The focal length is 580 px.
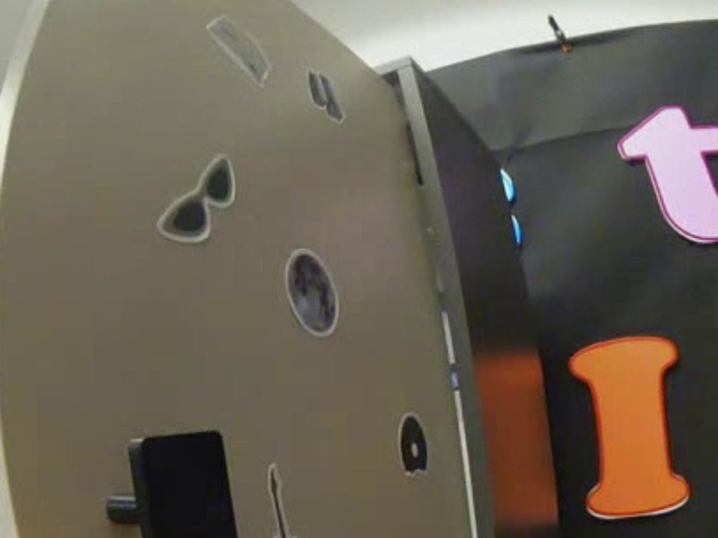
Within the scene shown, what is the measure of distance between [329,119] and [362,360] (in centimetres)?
16.3

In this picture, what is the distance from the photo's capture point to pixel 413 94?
44.8 cm

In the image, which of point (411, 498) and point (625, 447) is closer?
point (411, 498)

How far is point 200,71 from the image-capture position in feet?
0.757

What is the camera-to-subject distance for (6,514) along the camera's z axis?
0.337ft

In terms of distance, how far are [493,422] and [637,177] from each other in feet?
1.753

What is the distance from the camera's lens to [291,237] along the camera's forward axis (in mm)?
255

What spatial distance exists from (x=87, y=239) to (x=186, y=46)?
0.126 meters

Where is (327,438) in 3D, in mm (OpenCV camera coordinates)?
(-14, 81, 229)

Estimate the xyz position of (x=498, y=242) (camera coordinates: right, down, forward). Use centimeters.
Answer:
(13.5, -3.3, 54.7)

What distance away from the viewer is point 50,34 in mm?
159

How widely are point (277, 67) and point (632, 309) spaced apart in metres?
0.584

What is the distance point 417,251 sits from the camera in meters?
0.388

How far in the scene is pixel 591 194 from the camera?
0.751 m

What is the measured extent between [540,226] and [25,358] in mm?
730

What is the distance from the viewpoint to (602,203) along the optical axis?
2.432 ft

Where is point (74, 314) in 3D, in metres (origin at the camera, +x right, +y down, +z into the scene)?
(-0.078, 0.010, 0.142)

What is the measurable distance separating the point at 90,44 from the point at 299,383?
0.173 m

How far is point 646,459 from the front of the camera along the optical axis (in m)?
0.617

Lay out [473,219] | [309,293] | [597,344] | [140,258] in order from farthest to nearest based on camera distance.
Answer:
[597,344], [473,219], [309,293], [140,258]

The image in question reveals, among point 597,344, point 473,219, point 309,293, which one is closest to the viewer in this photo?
point 309,293

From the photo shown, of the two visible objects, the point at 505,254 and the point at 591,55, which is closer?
the point at 505,254
